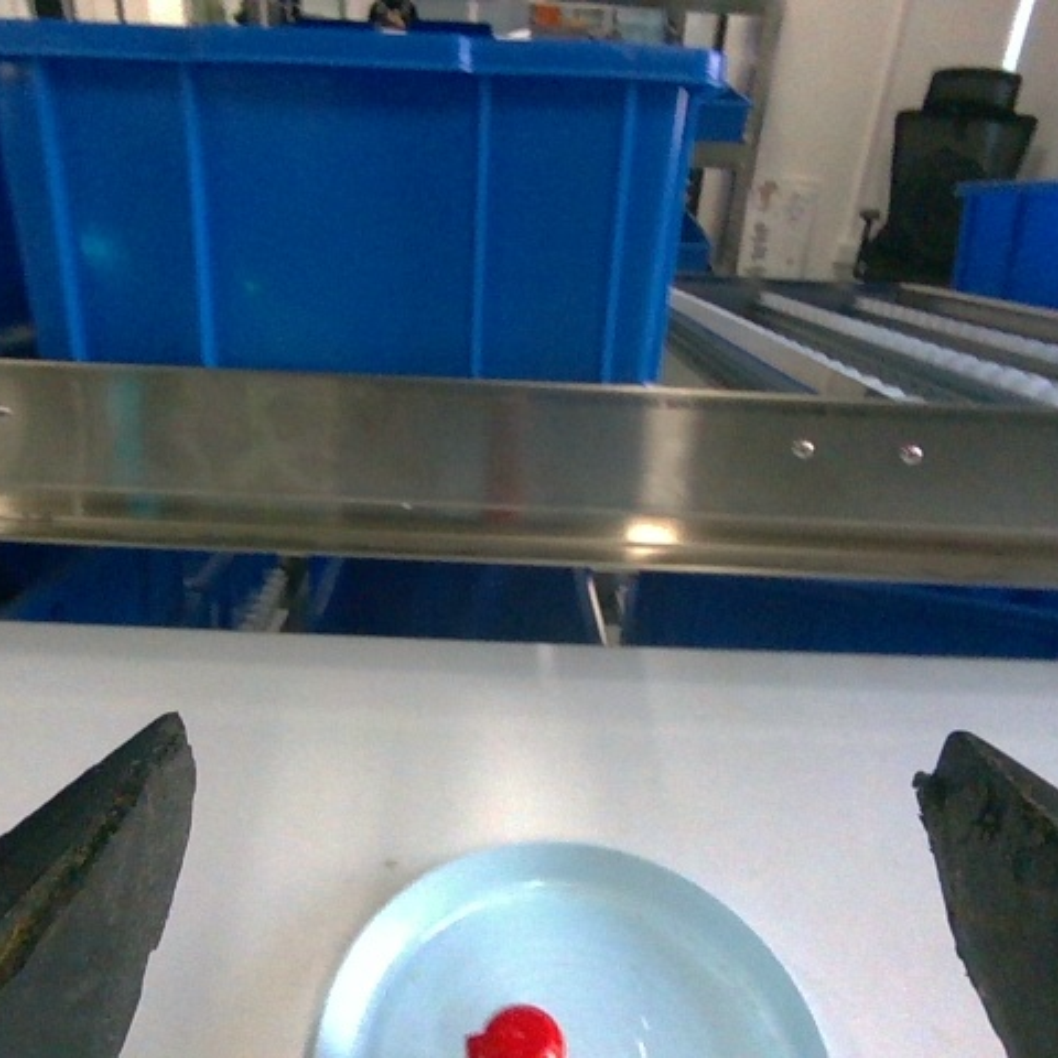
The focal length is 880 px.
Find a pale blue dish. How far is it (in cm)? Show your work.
Position in the image: (589, 935)
Endpoints: (351, 951), (768, 951)
Apparent size = 768 - 351 = 417 px
Real size ≈ 16.8 cm
Distance from the camera = focal length × real size / apparent size = 880 × 16.8 / 417 = 35.5 cm
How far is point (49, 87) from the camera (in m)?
0.395
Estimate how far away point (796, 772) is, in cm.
47.5
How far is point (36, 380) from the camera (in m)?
0.438
